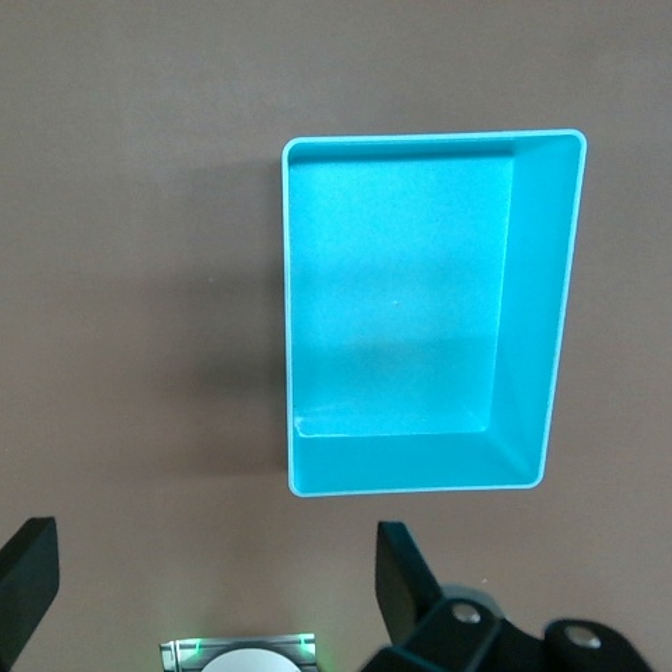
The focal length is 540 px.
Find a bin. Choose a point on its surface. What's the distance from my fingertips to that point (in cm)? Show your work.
Where the fingertips would meet: pixel (222, 535), depth ≈ 16.4 cm
Bin: pixel (549, 322), depth ≈ 47.7 cm
Ahead = object depth - fingertip depth = 47.7 - 16.4 = 31.3 cm
Right of the fingertips ≈ 26.9 cm
Down from the fingertips ≈ -7.4 cm
Total distance = √(ahead² + right² + down²) = √(31.3² + 26.9² + (-7.4)²) = 41.9 cm
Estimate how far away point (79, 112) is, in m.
0.51
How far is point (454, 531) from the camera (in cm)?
64.0
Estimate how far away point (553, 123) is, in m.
0.51
